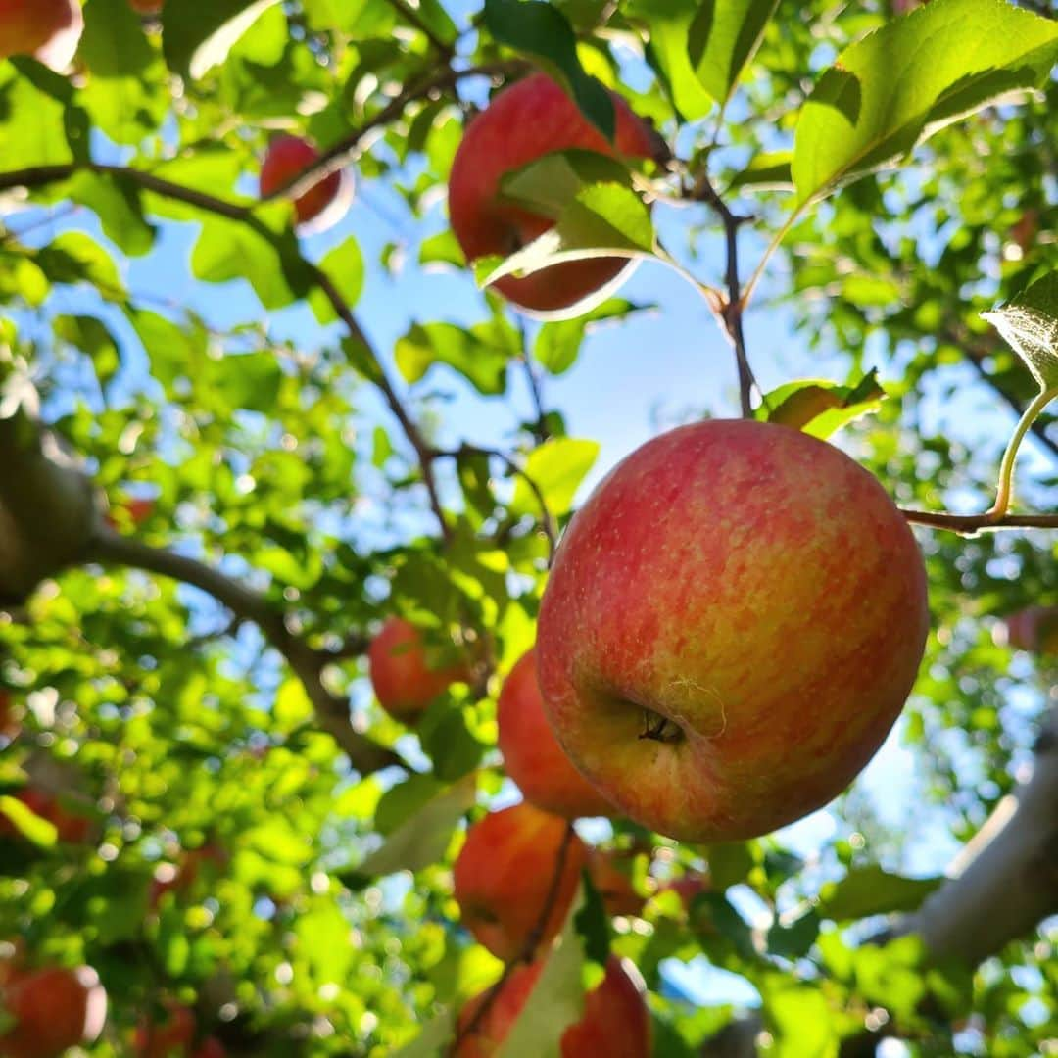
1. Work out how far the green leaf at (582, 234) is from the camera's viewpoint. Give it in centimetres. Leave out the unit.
39.0
